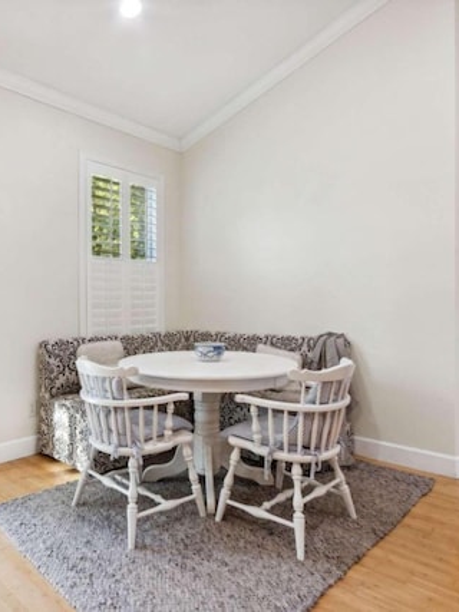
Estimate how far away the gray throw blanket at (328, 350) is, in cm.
315.4
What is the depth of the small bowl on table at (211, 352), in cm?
258.3
